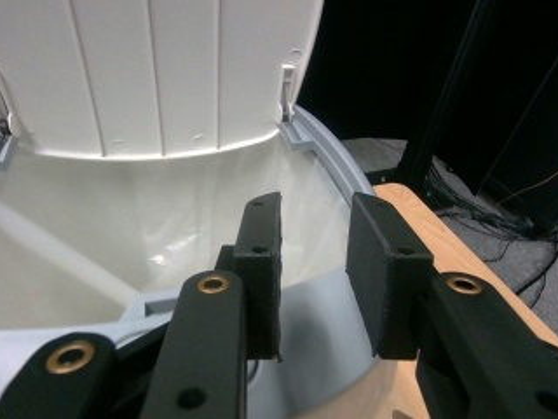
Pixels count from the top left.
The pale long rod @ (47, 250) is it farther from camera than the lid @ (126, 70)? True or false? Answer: True
